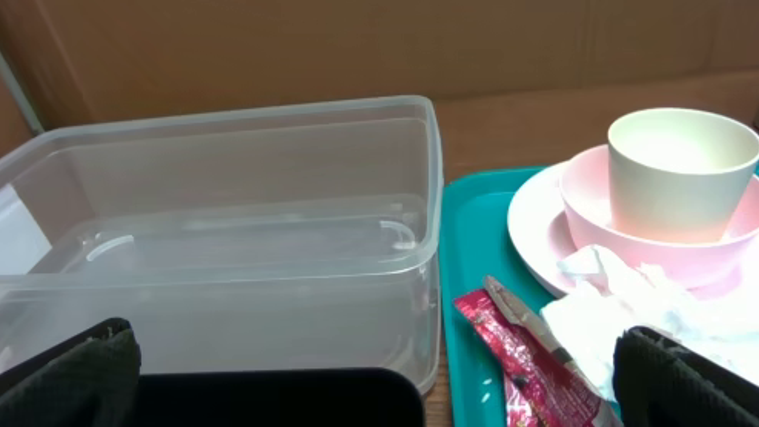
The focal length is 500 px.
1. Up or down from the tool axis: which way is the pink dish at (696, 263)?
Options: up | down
down
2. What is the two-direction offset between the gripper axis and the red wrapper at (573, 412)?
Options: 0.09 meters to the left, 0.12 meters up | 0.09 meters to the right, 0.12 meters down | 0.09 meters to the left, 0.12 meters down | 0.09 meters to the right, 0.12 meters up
0.09 meters to the right, 0.12 meters down
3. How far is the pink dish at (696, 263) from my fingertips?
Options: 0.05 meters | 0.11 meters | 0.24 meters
0.24 meters
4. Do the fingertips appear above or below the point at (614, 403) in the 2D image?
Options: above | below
above
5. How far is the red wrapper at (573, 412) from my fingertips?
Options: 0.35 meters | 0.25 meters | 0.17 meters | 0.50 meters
0.17 meters
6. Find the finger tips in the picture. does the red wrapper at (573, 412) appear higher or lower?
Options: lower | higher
lower
